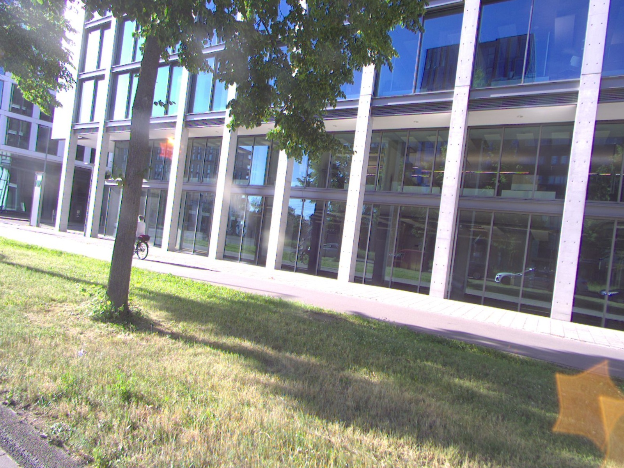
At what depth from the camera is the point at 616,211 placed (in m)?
12.4

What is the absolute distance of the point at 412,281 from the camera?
2197cm

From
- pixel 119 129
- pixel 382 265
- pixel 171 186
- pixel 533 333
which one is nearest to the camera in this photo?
pixel 533 333

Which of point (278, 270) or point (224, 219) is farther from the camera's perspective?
point (224, 219)

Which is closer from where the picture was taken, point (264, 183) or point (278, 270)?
point (278, 270)

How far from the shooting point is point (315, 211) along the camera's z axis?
20.6 meters

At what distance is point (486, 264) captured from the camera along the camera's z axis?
14455 mm

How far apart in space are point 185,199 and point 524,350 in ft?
77.6

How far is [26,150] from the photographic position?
42472 millimetres

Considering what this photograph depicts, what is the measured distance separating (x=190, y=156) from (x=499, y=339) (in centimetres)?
2355

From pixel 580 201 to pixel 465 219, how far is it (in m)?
5.31

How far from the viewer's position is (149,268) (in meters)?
13.6

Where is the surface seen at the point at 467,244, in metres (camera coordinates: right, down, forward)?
(6.67, 0.45, 16.39)

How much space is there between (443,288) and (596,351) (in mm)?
5741

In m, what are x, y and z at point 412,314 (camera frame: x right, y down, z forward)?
(2.58, 1.98, 9.77)

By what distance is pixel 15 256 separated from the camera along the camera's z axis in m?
10.8

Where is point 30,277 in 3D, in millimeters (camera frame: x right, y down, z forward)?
(-5708, 846, 7896)

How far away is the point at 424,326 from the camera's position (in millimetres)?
8368

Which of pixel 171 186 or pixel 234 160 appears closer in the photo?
pixel 234 160

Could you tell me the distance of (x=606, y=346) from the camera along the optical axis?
8.47m

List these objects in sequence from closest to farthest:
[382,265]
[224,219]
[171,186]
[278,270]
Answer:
[278,270]
[382,265]
[224,219]
[171,186]

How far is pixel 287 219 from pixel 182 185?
7571mm

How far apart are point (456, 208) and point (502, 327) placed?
5172 millimetres
